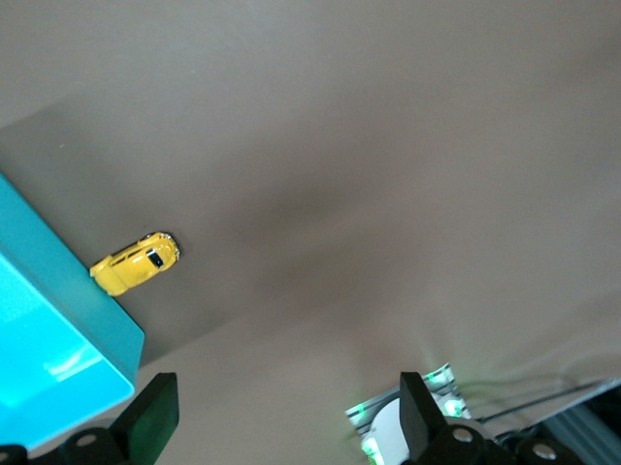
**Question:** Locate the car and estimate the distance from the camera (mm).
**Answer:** 136,263, 446 millimetres

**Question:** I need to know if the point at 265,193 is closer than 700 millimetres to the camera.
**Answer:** yes

